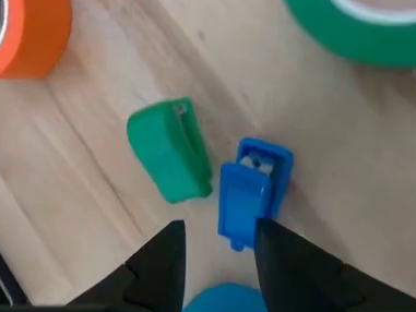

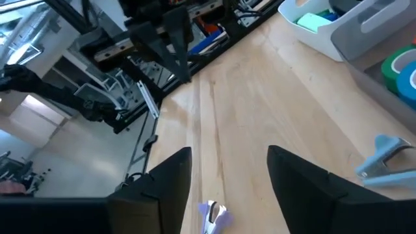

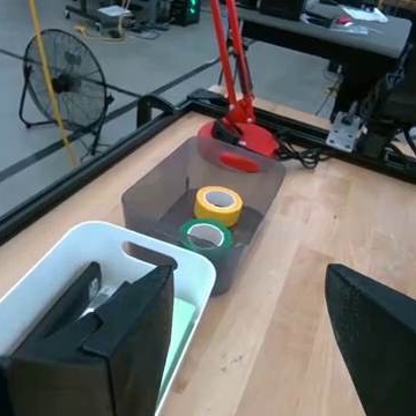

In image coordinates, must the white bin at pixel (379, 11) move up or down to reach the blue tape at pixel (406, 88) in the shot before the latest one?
down
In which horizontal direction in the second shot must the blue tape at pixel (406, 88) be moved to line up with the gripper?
left
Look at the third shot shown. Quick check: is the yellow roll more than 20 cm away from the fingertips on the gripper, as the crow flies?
yes
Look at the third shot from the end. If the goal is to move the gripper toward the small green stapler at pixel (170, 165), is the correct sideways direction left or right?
left
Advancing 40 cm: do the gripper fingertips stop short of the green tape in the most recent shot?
no
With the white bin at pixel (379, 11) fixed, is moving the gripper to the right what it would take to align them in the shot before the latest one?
yes
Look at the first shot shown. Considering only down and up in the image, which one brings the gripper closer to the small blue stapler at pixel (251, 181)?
up
